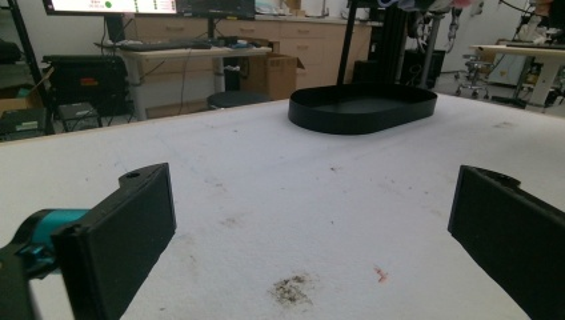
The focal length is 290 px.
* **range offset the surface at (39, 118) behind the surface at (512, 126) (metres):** 0.86
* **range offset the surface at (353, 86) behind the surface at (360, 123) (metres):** 0.19
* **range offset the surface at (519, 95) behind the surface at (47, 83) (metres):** 0.70
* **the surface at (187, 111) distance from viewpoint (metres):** 2.00
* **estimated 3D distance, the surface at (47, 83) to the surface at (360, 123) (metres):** 2.72
